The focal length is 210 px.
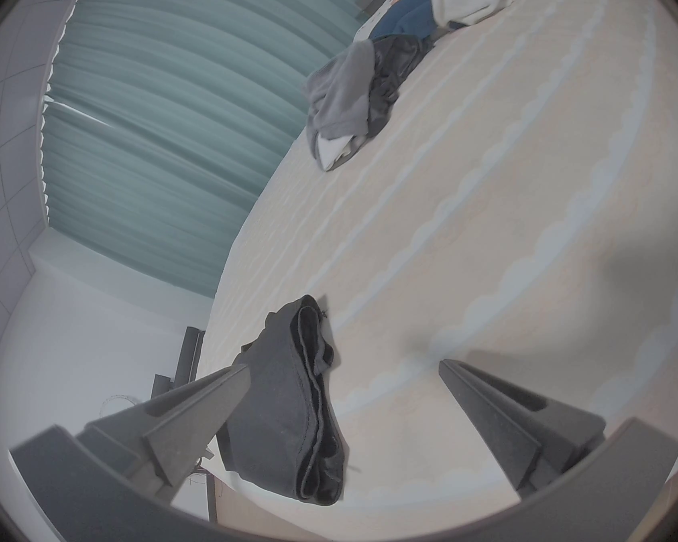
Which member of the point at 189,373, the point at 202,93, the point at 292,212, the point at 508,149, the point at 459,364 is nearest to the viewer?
the point at 459,364

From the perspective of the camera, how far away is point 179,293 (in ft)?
7.225

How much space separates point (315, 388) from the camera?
0.173 metres

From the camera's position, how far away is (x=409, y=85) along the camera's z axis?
25.9cm

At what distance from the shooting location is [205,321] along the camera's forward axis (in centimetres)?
225.5

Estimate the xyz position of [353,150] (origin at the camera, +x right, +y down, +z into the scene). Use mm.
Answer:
(25, -198, 312)

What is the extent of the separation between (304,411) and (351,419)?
1.94 inches

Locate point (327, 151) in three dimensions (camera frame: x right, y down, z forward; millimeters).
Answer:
(-19, -206, 327)

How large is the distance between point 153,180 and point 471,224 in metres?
2.170

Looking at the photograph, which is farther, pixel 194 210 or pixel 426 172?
pixel 194 210

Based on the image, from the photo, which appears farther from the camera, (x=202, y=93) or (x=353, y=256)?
(x=202, y=93)

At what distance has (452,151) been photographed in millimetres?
155

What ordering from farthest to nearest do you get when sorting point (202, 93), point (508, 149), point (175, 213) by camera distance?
1. point (175, 213)
2. point (202, 93)
3. point (508, 149)

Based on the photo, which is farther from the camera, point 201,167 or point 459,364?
point 201,167

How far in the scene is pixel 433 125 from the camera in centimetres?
18.4

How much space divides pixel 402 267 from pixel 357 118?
0.239 m

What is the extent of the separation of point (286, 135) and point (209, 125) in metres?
0.575

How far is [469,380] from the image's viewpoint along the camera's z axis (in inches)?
2.67

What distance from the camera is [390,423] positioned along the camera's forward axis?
0.119 metres

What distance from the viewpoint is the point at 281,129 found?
1.283 metres

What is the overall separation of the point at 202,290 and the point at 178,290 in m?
0.321

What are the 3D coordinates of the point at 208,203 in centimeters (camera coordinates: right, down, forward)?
(-114.5, -58.1, 158.8)

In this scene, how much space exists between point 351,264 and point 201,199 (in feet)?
6.216
